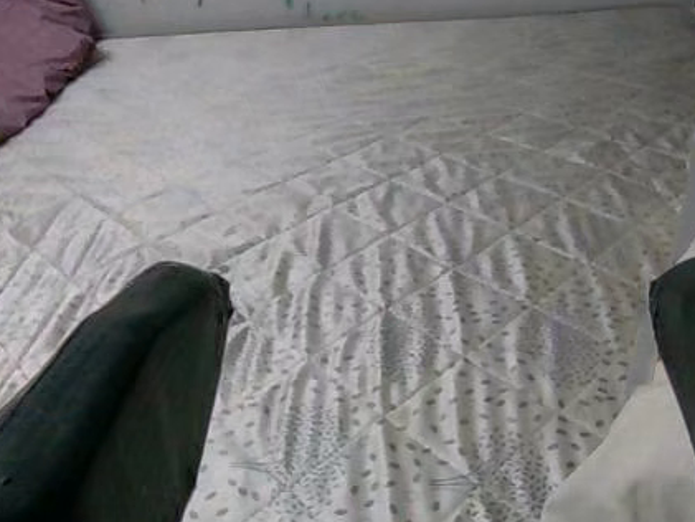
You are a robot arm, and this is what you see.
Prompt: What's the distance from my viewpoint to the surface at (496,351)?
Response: 57.0cm

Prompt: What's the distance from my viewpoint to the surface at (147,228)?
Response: 77.9cm

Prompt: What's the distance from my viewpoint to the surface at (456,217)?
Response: 73.9cm

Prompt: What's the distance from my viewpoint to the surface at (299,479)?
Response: 48.9cm

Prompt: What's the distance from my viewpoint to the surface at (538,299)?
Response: 61.8cm

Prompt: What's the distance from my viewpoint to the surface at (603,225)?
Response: 70.2cm

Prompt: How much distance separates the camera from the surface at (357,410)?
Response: 53.3cm

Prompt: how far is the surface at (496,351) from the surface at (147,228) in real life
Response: 42.5cm

